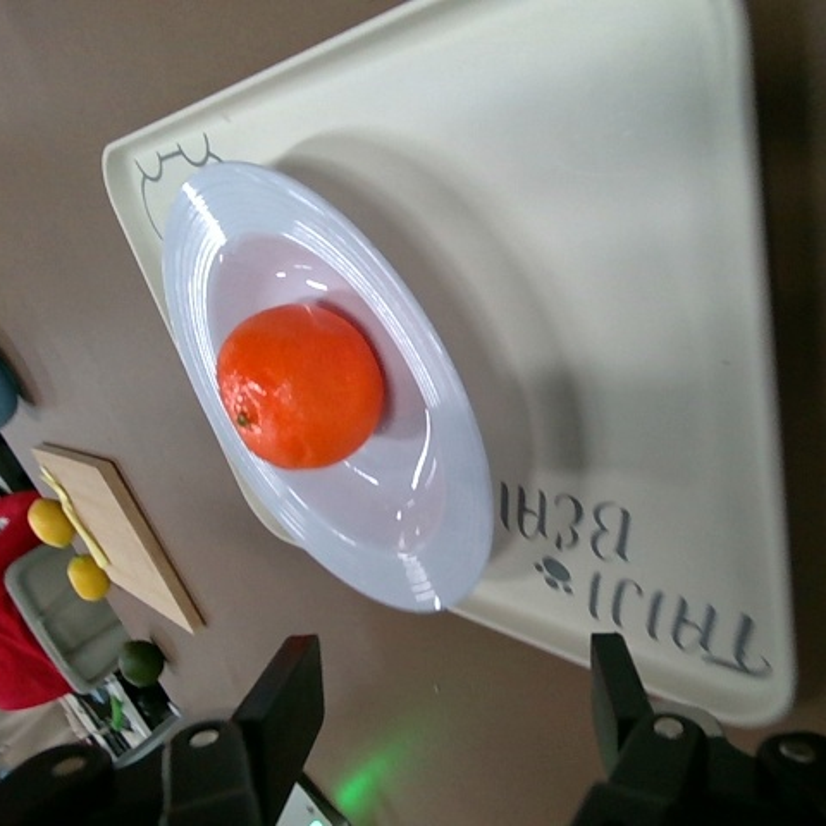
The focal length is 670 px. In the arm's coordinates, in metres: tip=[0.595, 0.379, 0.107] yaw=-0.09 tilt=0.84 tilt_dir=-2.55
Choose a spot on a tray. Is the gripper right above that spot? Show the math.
Tray: at (542, 159)
Going straight down, the gripper lands at: (665, 455)
Gap right in the image: about -0.054 m
Gap up in the image: about 0.090 m
Image right, in the arm's axes = (cos(yaw), sin(yaw)) = (cos(-0.09), sin(-0.09)) = (0.996, -0.090)
Image up, in the arm's axes = (-sin(yaw), cos(yaw)) = (0.090, 0.996)
Move = gap right * image right + gap up * image up = -0.054 * (0.996, -0.090) + 0.090 * (0.090, 0.996) = (-0.046, 0.095) m
New position = tip + move = (0.595, 0.379) + (-0.046, 0.095) = (0.549, 0.474) m
Length of the move = sqrt((-0.046)^2 + 0.095^2) = 0.106 m
Lined up (within 0.02 m)? 0.106 >= 0.02, so no
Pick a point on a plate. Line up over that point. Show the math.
Plate: at (398, 517)
Going straight down, the gripper lands at: (665, 455)
Gap right in the image: about -0.124 m
Gap up in the image: about -0.087 m
Image right, in the arm's axes = (cos(yaw), sin(yaw)) = (cos(-0.09), sin(-0.09)) = (0.996, -0.090)
Image up, in the arm's axes = (-sin(yaw), cos(yaw)) = (0.090, 0.996)
Move = gap right * image right + gap up * image up = -0.124 * (0.996, -0.090) + (-0.087) * (0.090, 0.996) = (-0.131, -0.075) m
New position = tip + move = (0.595, 0.379) + (-0.131, -0.075) = (0.464, 0.304) m
Length of the move = sqrt((-0.131)^2 + (-0.075)^2) = 0.151 m
Lined up before the move (within 0.02 m)? 0.151 >= 0.02, so no
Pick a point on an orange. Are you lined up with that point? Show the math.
Orange: at (298, 370)
Going straight down, the gripper lands at: (665, 455)
Gap right in the image: about -0.139 m
Gap up in the image: about 0.005 m
Image right, in the arm's axes = (cos(yaw), sin(yaw)) = (cos(-0.09), sin(-0.09)) = (0.996, -0.090)
Image up, in the arm's axes = (-sin(yaw), cos(yaw)) = (0.090, 0.996)
Move = gap right * image right + gap up * image up = -0.139 * (0.996, -0.090) + 0.005 * (0.090, 0.996) = (-0.138, 0.017) m
New position = tip + move = (0.595, 0.379) + (-0.138, 0.017) = (0.457, 0.396) m
Length of the move = sqrt((-0.138)^2 + 0.017^2) = 0.139 m
Lined up (within 0.02 m)? 0.139 >= 0.02, so no
